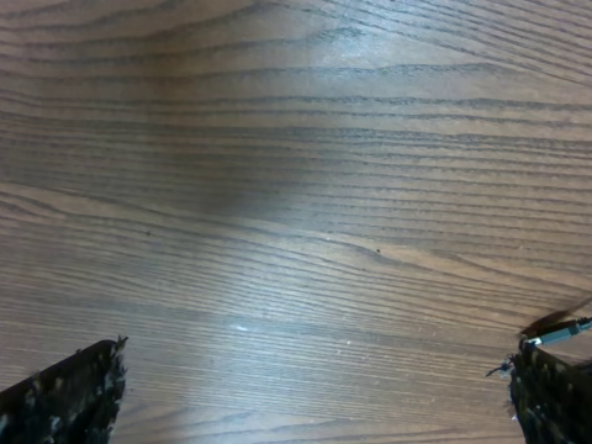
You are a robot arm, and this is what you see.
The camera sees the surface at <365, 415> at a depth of 32.6 cm.
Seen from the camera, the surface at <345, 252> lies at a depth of 26.3 cm.
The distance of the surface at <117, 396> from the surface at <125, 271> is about 17.7 cm.
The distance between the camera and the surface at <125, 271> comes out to 26.2 cm.
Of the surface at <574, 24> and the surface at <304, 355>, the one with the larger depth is the surface at <304, 355>.
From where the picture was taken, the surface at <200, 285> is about 26.9 cm away.
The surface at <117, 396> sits 9.8 cm from the camera.
